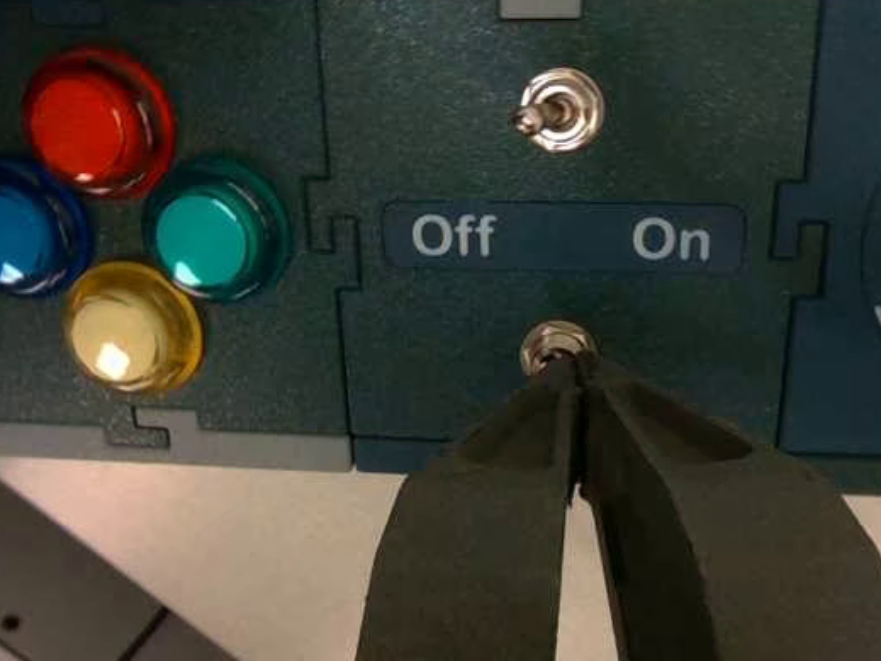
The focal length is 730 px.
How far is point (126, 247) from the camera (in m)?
0.162
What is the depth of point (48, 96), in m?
0.144
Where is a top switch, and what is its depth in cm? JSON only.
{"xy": [557, 114], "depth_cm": 14.5}
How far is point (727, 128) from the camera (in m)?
0.143
